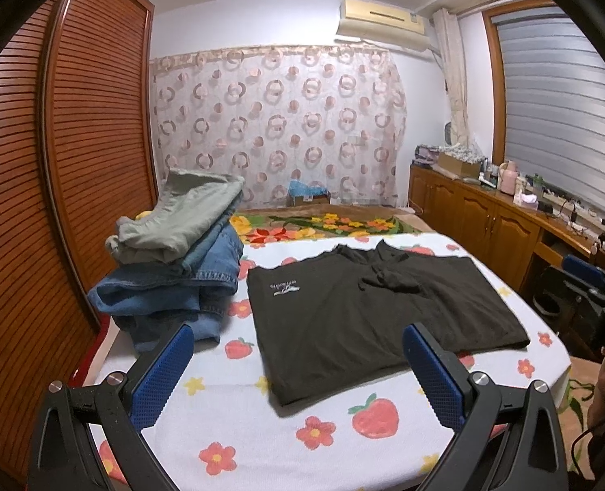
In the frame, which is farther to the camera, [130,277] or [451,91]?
[451,91]

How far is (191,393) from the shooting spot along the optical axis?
0.209 m

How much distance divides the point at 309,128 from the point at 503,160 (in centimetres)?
169.1

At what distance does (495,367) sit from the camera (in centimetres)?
21.7

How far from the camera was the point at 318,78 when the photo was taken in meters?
1.806

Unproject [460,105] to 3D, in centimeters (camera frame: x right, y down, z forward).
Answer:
(142.8, -128.1, 166.8)

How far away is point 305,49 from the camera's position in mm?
1673

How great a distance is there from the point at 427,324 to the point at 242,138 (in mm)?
2057

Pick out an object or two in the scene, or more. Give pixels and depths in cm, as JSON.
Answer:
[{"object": "small white logo", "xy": [284, 289], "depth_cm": 38.0}]

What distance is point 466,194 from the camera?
1.493 meters

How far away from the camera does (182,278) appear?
10.51 inches

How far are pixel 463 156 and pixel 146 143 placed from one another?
2181 mm

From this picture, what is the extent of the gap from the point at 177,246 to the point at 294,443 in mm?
226

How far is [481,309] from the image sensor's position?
30.0cm

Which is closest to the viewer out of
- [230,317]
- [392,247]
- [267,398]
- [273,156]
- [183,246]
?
[267,398]

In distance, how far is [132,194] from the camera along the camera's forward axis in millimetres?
929

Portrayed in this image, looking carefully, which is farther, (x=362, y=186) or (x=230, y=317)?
(x=362, y=186)

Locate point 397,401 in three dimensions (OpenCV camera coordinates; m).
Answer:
(0.098, 0.157, 0.205)
